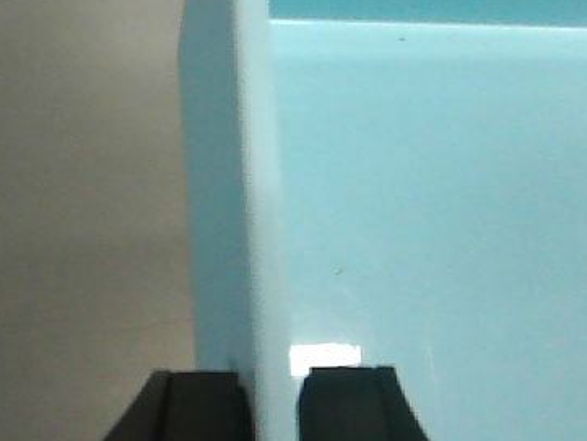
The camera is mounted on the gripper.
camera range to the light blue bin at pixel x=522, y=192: 8.4 inches
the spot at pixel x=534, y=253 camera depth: 8.4 inches
